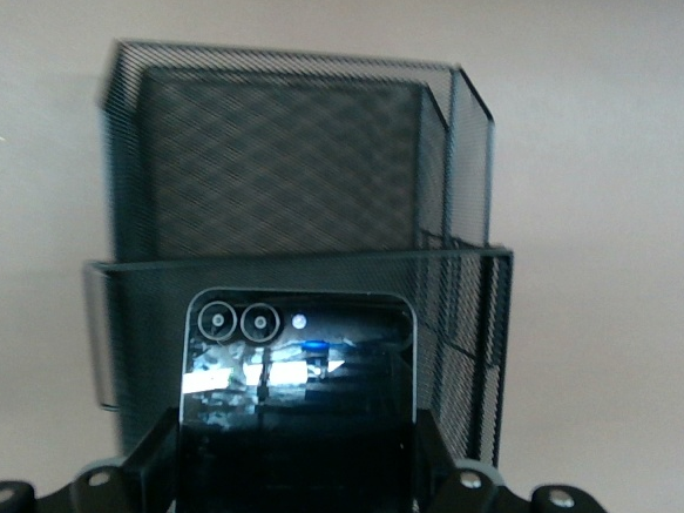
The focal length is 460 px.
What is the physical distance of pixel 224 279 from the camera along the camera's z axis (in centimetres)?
29.2

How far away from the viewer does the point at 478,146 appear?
0.33 meters

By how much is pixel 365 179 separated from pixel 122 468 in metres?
0.34

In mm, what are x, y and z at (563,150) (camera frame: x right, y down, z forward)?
(228, -109, 470)

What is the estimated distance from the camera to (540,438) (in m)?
0.52

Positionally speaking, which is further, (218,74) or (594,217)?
(594,217)

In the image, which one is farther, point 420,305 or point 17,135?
point 420,305

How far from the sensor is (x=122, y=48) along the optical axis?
0.937 ft

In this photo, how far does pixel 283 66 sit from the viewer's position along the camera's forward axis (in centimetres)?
38.1

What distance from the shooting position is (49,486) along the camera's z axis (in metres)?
0.39

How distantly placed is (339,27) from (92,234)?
27.3 cm

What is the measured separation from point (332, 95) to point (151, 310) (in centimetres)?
23.6

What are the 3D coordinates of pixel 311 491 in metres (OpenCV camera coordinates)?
(-0.009, 0.068, 0.129)

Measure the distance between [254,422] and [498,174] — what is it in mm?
392

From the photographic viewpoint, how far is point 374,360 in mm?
137

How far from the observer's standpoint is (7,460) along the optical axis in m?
0.38

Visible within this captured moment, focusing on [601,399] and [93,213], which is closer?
[93,213]

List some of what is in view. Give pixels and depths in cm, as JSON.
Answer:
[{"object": "squarish black folded phone", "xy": [293, 378], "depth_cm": 13.4}, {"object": "basket", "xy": [293, 177], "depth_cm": 40.2}]
